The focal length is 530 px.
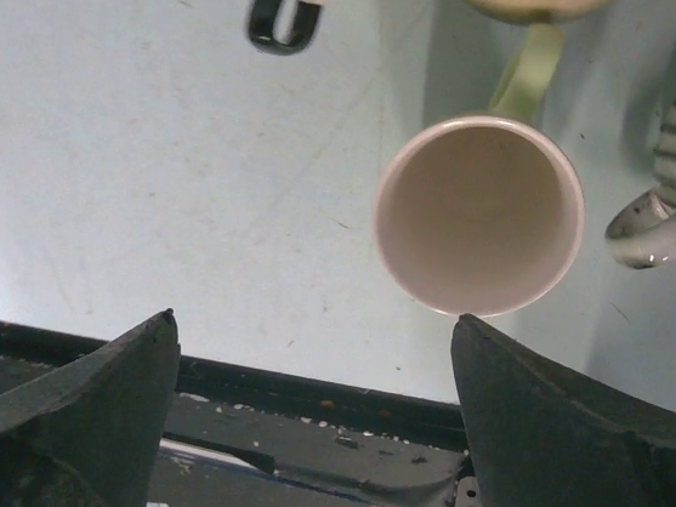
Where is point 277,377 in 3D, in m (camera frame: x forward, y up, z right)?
(0.381, -0.091, -0.045)

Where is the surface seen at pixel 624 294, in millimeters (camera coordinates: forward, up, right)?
(298, -23, 161)

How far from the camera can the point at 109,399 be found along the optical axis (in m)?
0.098

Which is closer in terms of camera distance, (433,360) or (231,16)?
(231,16)

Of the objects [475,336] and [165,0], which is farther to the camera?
[165,0]

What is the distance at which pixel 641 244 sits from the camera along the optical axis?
0.738 feet

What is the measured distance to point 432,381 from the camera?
345 mm

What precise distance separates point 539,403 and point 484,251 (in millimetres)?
169

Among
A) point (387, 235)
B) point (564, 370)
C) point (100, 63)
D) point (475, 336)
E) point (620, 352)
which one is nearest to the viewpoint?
point (564, 370)

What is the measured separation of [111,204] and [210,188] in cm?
8.3

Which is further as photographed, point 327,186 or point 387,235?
point 327,186

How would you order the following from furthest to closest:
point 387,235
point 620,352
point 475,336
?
point 620,352 > point 387,235 > point 475,336

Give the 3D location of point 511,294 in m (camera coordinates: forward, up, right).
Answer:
(0.216, -0.017, 0.071)

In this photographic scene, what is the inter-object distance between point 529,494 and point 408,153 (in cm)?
14.5

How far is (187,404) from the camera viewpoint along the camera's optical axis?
1.328ft

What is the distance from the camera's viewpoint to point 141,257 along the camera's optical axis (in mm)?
377

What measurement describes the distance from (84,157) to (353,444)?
0.280 m

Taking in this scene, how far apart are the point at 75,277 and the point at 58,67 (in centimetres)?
15.4

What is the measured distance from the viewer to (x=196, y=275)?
0.369 metres

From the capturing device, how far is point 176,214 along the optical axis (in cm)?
35.8

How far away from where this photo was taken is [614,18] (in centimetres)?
26.1

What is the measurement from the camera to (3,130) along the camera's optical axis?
37.6cm

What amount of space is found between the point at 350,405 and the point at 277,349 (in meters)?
0.067
